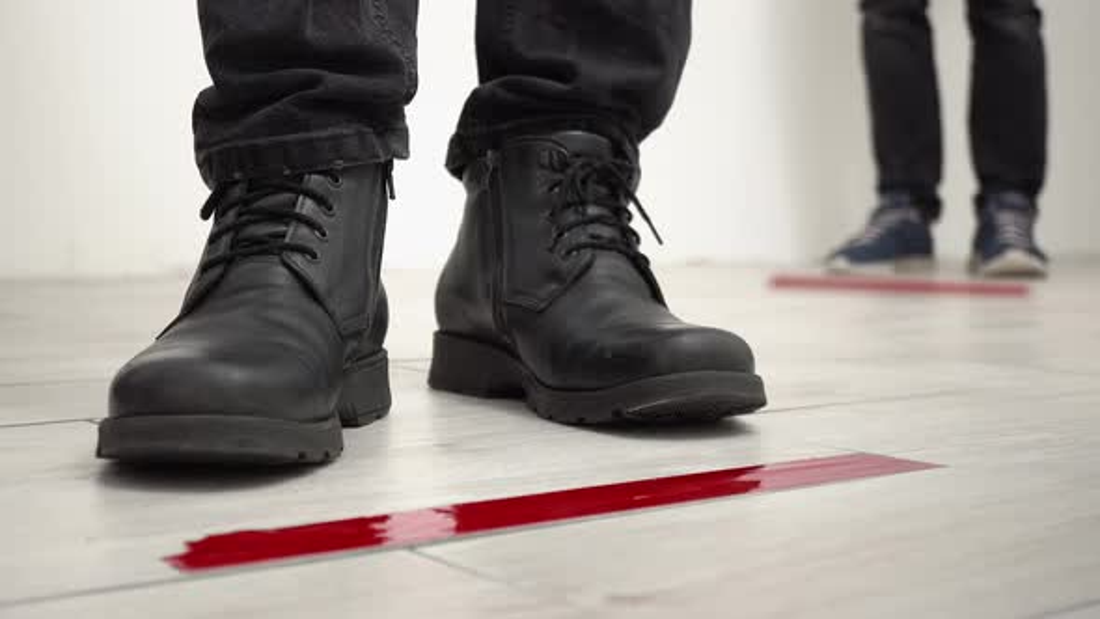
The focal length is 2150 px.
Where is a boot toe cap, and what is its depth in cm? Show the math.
Position in the image: (217, 385)
Endpoints: (112, 383), (329, 390)
Size in the image = √((329 - 112)² + (390 - 383)²) = 217 px
Real size ≈ 10.2 cm
Distance = focal length · real size / size in the image = 2150 · 10.2 / 217 = 101.1 cm
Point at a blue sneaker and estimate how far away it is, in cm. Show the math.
Position in the image: (888, 241)
Endpoints: (828, 271), (927, 220)
Size in the image = √((927 - 828)² + (271 - 220)²) = 111 px
Real size ≈ 14.4 cm
Distance = focal length · real size / size in the image = 2150 · 14.4 / 111 = 278.9 cm
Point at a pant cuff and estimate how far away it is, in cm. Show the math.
Position in the image: (301, 153)
Endpoints: (198, 165), (407, 140)
Size in the image = √((407 - 198)² + (165 - 140)²) = 210 px
Real size ≈ 11.0 cm
Distance = focal length · real size / size in the image = 2150 · 11.0 / 210 = 112.6 cm
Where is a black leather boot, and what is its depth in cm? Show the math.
Position in the image: (575, 297)
Endpoints: (467, 170), (687, 420)
Size in the image = √((687 - 467)² + (420 - 170)²) = 333 px
Real size ≈ 19.0 cm
Distance = focal length · real size / size in the image = 2150 · 19.0 / 333 = 122.7 cm
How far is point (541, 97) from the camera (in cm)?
123.9
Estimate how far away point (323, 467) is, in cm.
105.5
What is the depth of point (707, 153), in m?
3.223
